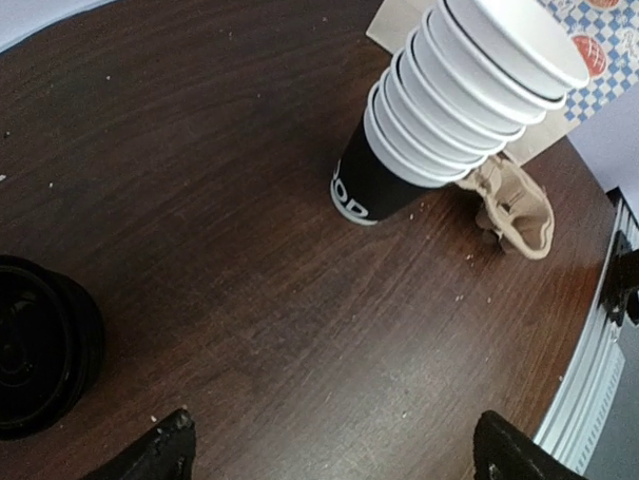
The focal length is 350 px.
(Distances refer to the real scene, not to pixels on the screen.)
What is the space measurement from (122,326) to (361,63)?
37.8 centimetres

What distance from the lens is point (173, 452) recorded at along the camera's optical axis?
0.08 m

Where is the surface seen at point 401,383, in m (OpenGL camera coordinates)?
(0.067, -0.119, -0.273)

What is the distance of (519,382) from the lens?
1.026 feet

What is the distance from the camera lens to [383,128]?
21.0 cm

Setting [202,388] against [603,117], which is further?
[603,117]

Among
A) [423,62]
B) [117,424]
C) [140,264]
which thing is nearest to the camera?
[423,62]

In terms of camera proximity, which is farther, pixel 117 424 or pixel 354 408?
pixel 354 408

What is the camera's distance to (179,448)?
0.08 meters

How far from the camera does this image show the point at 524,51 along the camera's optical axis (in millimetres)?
116

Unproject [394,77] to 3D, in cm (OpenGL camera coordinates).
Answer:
(4.3, 9.4, -18.8)

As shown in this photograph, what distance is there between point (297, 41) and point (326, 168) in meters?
0.18

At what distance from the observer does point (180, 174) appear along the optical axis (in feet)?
0.90

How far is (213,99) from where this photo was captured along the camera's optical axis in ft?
1.02

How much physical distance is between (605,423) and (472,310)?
30.8 cm

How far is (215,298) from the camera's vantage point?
9.89 inches

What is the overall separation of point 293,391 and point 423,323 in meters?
0.13

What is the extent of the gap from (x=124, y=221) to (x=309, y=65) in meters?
0.26

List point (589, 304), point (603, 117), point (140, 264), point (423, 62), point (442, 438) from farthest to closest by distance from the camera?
point (603, 117) > point (589, 304) > point (442, 438) > point (140, 264) > point (423, 62)

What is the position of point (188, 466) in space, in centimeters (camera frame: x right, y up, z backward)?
(-3.9, -6.6, -8.5)

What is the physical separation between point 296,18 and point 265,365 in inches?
15.84

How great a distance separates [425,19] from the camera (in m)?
0.16

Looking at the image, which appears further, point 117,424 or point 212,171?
point 212,171
